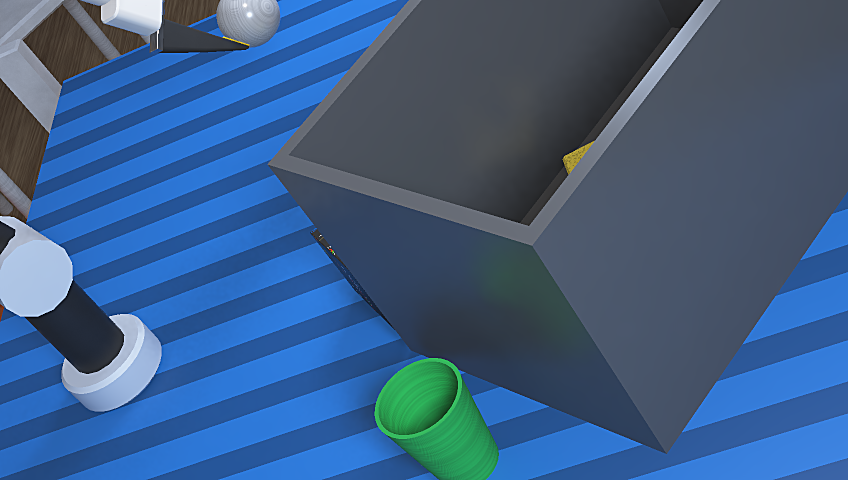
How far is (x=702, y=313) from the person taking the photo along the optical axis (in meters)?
1.041

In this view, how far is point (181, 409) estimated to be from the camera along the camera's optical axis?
1.319 metres

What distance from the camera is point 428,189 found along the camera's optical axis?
1192mm

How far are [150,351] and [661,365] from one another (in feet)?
1.703

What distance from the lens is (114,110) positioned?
1.712 m

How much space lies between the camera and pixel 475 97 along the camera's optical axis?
120.4 cm

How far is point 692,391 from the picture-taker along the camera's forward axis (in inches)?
41.46

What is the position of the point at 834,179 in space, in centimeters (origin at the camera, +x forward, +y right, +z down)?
(111.3, 29.3, -4.3)

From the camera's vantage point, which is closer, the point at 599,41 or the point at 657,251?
the point at 657,251

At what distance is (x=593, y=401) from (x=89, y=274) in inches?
25.34

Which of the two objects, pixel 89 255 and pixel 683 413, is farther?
pixel 89 255

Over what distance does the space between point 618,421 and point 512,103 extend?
0.971ft

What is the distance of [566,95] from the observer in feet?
4.177

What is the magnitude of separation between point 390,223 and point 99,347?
0.410 meters

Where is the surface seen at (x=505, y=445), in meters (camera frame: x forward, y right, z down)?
(1.122, 0.059, 0.148)

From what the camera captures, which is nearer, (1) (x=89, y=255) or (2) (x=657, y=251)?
(2) (x=657, y=251)

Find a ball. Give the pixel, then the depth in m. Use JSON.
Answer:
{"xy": [248, 20], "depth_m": 1.339}

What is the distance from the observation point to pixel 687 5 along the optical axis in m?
1.304
